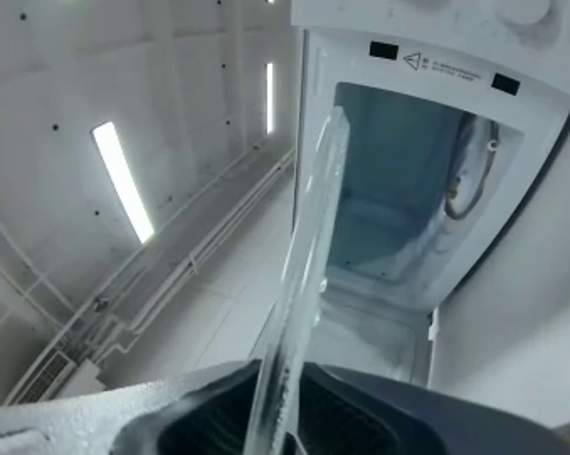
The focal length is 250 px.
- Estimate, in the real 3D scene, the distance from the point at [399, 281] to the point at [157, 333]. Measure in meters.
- Straight line: 3.23 meters.
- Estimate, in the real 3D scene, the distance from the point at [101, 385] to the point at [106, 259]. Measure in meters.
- Straight line: 1.45 meters.
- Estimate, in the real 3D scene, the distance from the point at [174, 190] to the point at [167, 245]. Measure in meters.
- Straight line: 0.86 meters.
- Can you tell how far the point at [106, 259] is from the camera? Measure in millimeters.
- Maybe 2682 millimeters.
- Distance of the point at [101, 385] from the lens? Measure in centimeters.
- Looks like 201 centimeters.
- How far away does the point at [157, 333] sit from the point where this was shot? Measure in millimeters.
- Roughly 2793 millimeters.
